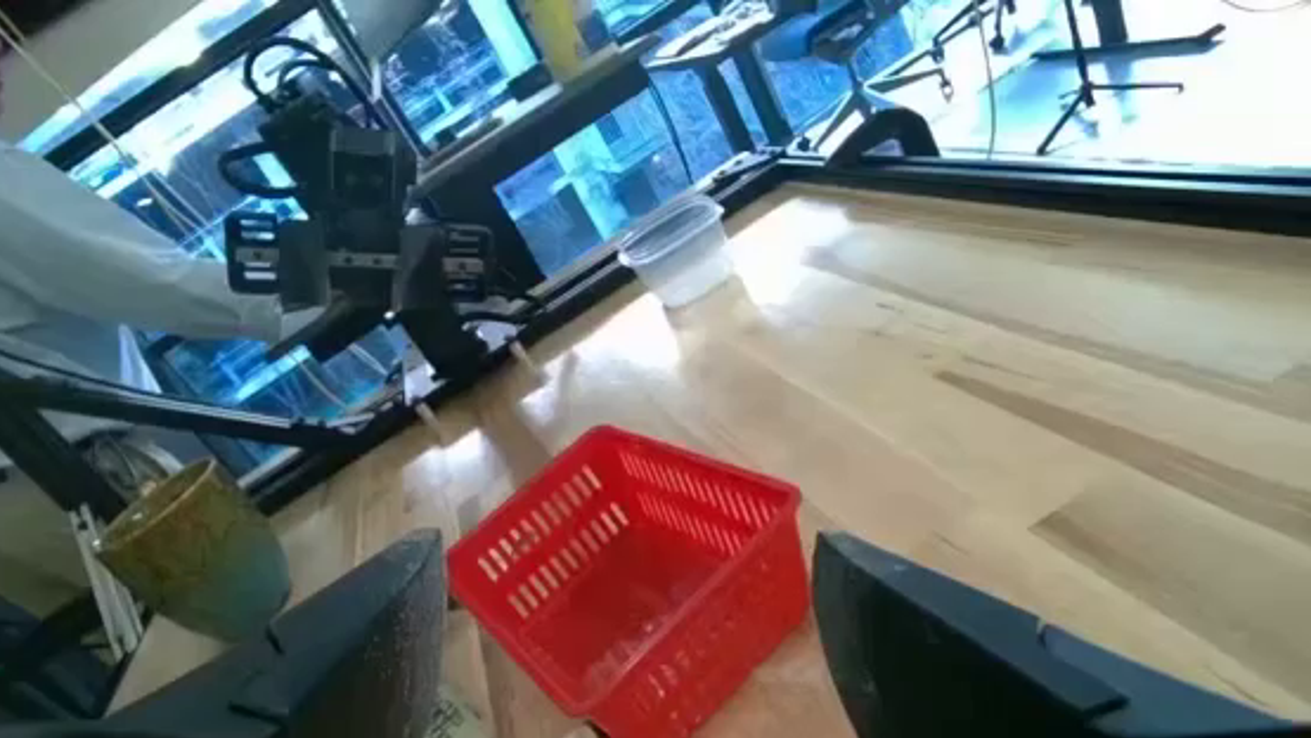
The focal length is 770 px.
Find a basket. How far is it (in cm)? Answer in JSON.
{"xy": [630, 575], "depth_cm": 37.5}
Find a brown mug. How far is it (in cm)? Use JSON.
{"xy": [188, 547], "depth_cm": 51.4}
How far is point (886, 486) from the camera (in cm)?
33.7
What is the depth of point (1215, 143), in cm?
177.0
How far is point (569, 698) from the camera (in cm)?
25.7
